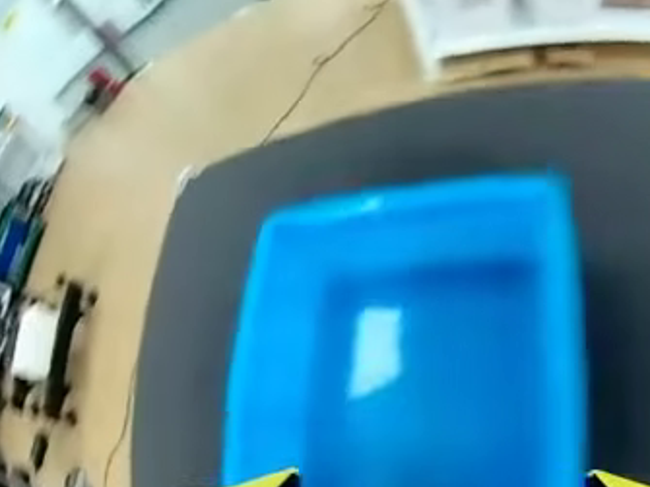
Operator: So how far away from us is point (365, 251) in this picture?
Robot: ~26 cm
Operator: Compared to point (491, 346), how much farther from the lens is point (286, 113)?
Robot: ~148 cm
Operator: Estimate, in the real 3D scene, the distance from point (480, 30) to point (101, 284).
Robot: ~196 cm
